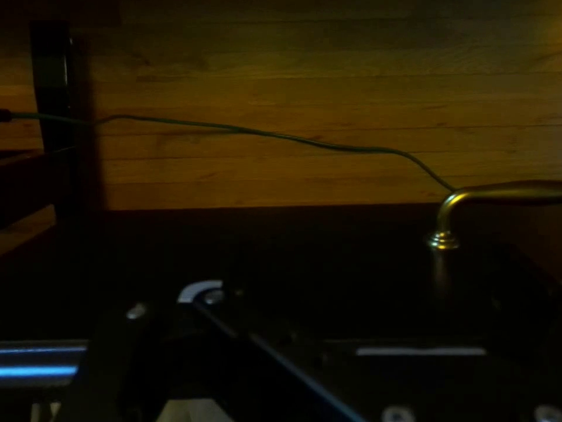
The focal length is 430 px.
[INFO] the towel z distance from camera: No towel visible.
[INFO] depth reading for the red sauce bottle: No red sauce bottle visible.
[INFO] relative depth the point at <201, 21> wrt the point at <453, 247>: 82.2 cm.
